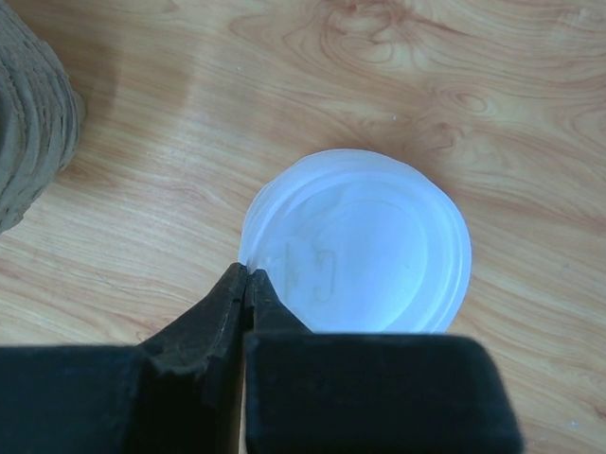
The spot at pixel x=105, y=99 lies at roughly 0.190 m from the camera.
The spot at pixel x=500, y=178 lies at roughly 0.188 m from the camera.
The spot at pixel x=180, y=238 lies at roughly 0.209 m from the camera.
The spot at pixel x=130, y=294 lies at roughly 0.223 m from the camera.
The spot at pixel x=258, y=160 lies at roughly 0.193 m from the camera.
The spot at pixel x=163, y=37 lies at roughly 0.179 m from the camera.
